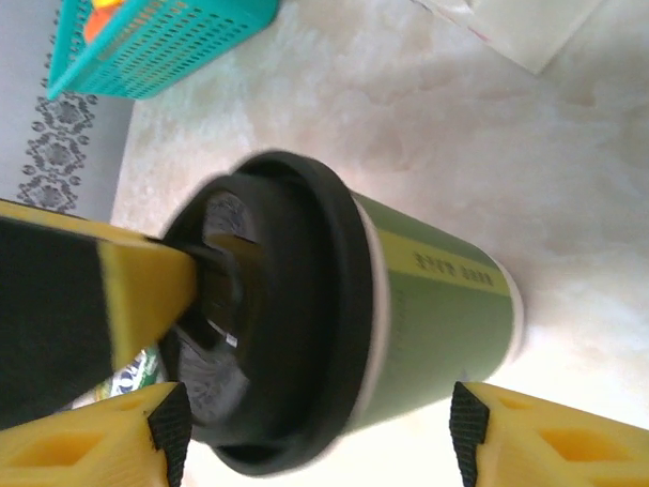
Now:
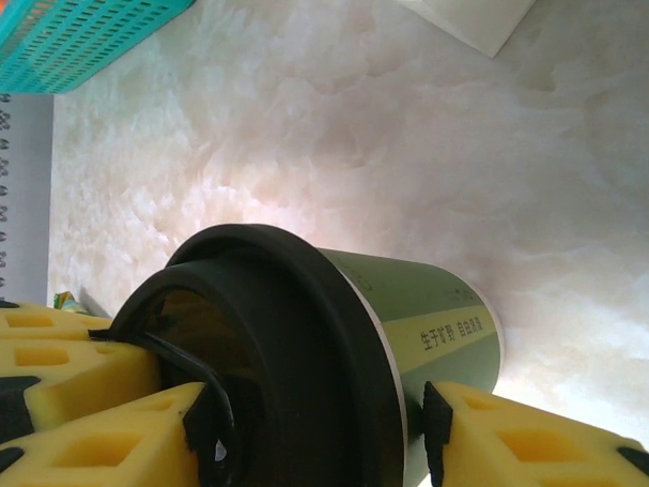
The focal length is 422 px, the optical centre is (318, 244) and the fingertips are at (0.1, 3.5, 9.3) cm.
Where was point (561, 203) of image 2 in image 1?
[593, 209]
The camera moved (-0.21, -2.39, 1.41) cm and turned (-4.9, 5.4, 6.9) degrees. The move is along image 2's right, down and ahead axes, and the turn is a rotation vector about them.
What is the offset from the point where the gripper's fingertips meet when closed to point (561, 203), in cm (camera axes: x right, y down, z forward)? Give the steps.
Same point in image 1: (593, 209)
Lens distortion: small
Corrected for the turn = (593, 209) rotated by (4.9, -5.4, -6.9) degrees = (535, 146)
Shift in y = 146 - 203 = -57 px
Pixels from centre = 146 - 244 = -98 px
Depth = (focal length * move down - pixels from centre * move ahead) / shift = (422 * (-2.39) - (-98) * 1.41) / (-57) = (-1008.58 - (-138.18)) / (-57) = -870.4 / (-57) = 15.3 cm
Right of the camera = (x - centre x) * depth / focal length = (561 - 318) * 15.3 / 422 = 8.8 cm
Down from the camera = (y - centre y) * depth / focal length = (203 - 244) * 15.3 / 422 = -1.5 cm
From the fingertips = (right, down, depth) - fingertips = (8.8, -1.5, 15.3) - (0.1, 3.5, 9.3) = (8.7, -5.0, 6.0) cm
Would closing now pinch that exact spot? no
